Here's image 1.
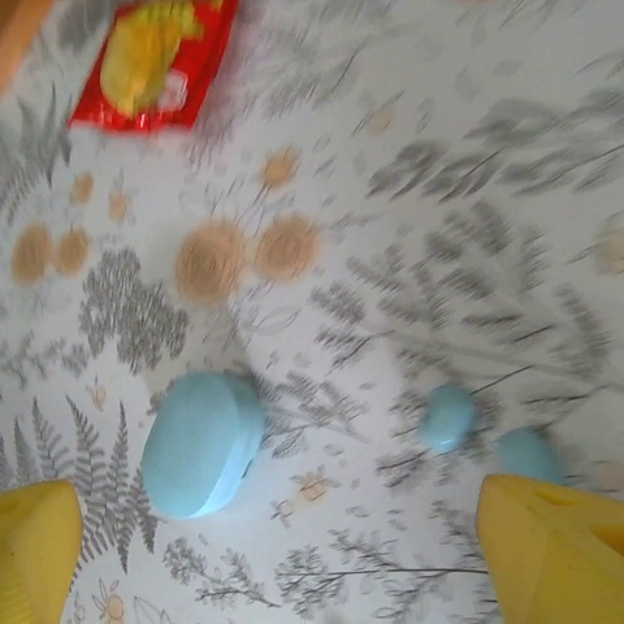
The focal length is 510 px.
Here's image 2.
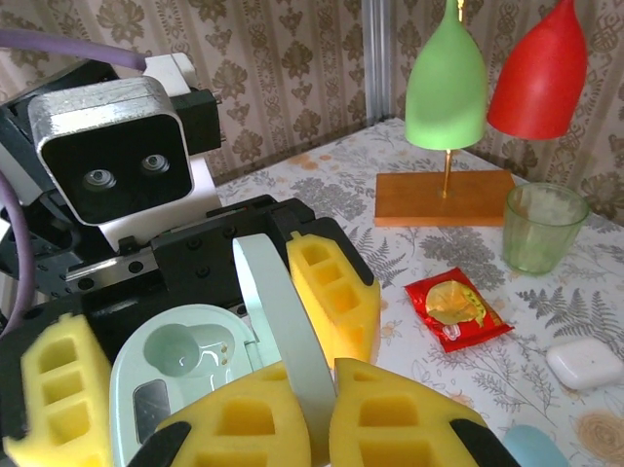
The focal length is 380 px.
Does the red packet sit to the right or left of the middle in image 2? right
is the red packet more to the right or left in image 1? left
